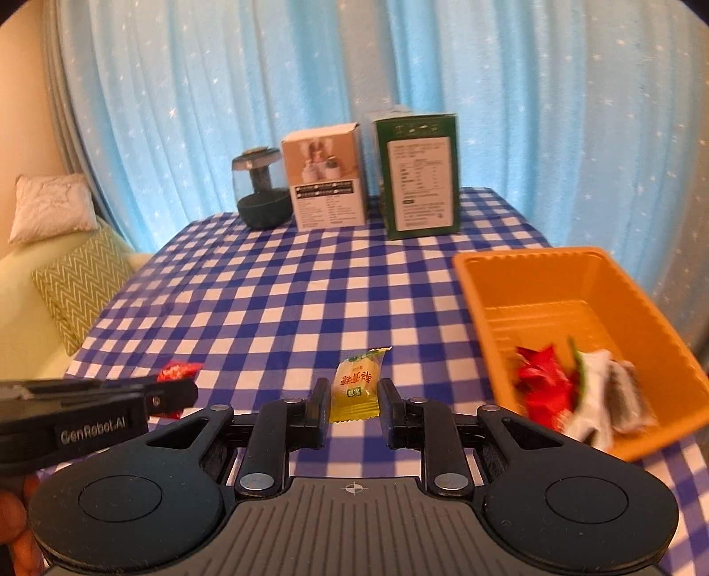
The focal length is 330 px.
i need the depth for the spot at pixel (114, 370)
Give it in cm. 37.6
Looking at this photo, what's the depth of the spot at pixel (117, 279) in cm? 107.5
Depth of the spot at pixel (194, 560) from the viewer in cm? 3.4
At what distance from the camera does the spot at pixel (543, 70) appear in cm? 53.9
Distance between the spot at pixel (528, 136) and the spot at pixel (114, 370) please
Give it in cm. 98.9
